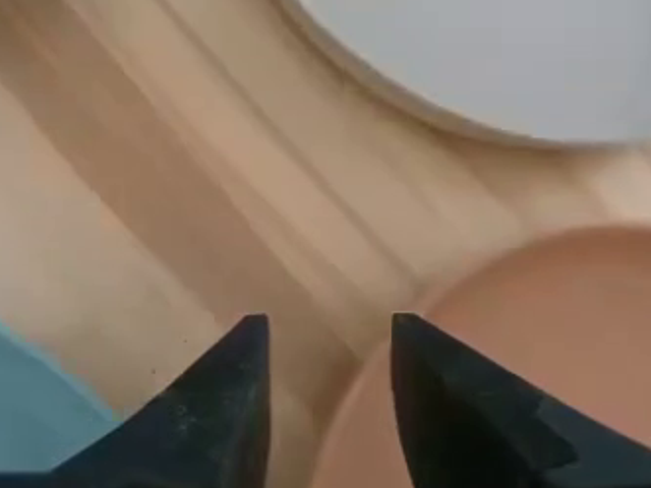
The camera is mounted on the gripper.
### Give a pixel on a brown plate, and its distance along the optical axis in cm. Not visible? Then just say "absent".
(616,382), 18.7 centimetres

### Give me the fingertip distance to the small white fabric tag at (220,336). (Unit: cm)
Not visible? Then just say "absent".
absent

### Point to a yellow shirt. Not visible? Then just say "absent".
absent

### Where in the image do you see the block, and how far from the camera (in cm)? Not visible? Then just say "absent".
absent

